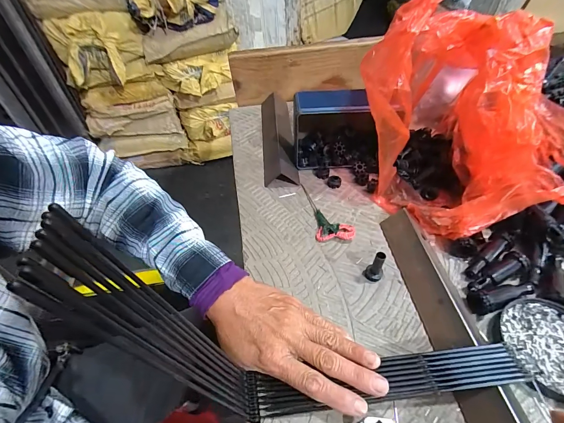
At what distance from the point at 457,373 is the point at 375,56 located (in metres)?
0.31

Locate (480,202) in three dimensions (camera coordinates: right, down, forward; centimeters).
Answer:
(22.1, -1.0, 34.2)

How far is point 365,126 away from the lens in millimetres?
468

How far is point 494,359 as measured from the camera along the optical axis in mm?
246

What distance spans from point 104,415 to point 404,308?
424mm

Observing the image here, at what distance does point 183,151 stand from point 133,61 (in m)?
0.53

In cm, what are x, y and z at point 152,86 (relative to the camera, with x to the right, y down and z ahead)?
(-68.2, -65.8, 161.7)

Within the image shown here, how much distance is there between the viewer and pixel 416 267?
0.33 meters

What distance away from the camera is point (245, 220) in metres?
0.40

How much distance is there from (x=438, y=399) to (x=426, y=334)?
5.4 cm

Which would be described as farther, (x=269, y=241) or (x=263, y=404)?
(x=269, y=241)

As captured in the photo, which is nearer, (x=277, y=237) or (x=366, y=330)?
(x=366, y=330)

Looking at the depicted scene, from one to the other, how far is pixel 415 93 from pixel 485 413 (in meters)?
0.40

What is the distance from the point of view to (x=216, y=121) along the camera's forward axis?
1.81 meters

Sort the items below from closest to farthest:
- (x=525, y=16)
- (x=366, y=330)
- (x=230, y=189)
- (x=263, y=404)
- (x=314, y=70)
(x=263, y=404)
(x=366, y=330)
(x=525, y=16)
(x=314, y=70)
(x=230, y=189)

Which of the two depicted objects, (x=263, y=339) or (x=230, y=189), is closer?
(x=263, y=339)

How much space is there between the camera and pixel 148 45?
150.7cm

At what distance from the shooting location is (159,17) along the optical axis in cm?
141.1

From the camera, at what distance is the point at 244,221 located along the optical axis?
0.39 metres

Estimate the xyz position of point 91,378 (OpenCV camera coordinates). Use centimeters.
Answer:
(-27.1, 23.7, 43.8)

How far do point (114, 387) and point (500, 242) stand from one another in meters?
0.54

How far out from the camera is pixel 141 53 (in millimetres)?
1516

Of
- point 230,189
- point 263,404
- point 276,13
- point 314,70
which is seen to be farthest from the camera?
point 276,13
